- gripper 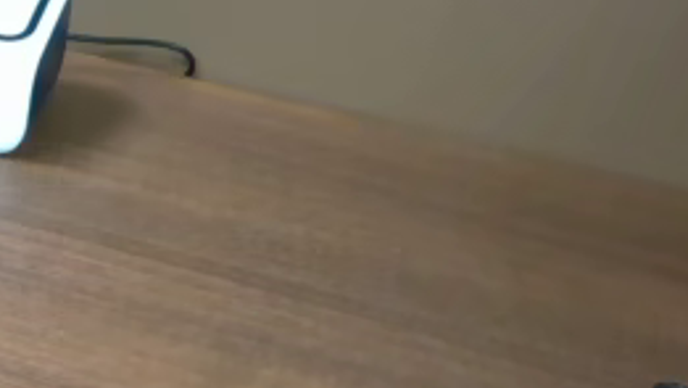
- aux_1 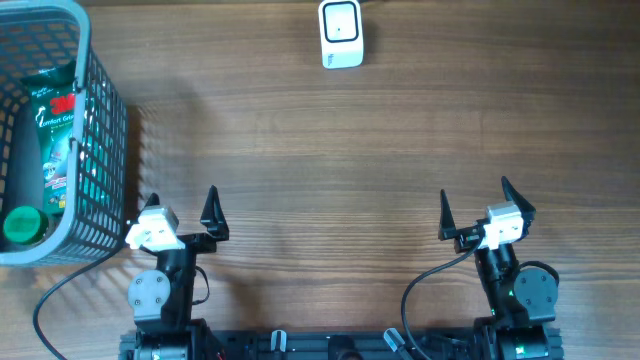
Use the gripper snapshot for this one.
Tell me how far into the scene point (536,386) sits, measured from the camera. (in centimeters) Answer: 41.9
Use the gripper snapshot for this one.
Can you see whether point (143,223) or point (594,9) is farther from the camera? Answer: point (594,9)
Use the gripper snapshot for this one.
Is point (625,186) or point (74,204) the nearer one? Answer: point (74,204)
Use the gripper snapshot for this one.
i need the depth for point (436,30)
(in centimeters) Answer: 60.7
